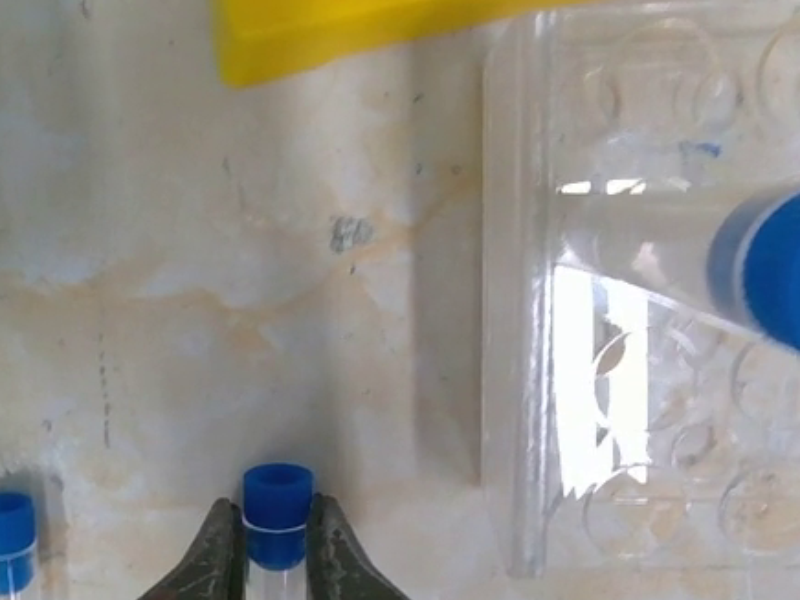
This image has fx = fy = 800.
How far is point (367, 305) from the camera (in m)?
0.140
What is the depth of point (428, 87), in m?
0.130
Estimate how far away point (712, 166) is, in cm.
12.9
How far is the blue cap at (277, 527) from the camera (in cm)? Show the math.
Physical size ≈ 1.9 cm
Edge pixels: (277, 463), (277, 569)
Size in pixels = 569 − 463 = 106 px
Distance from the camera = focal length × physical size / size in pixels = 800 × 1.9 / 106 = 14.3 cm
